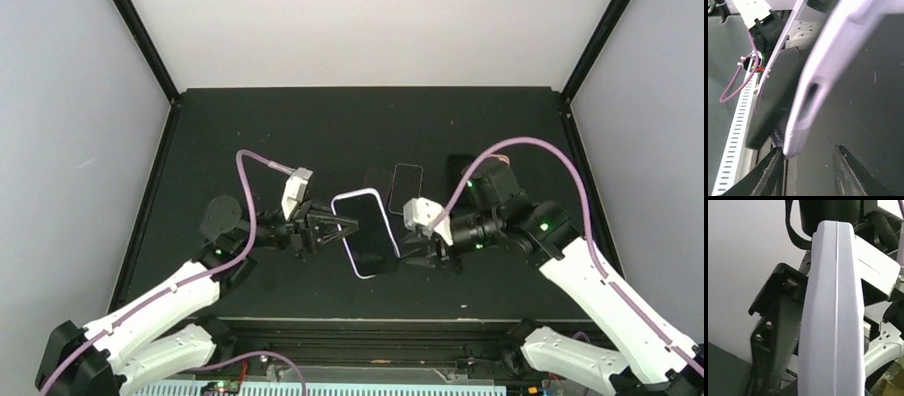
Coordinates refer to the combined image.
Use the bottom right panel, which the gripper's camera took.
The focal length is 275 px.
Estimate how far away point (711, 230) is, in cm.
65.5
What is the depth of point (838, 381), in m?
0.060
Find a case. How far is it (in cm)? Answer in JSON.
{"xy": [831, 344], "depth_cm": 6.2}
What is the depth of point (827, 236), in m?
0.084
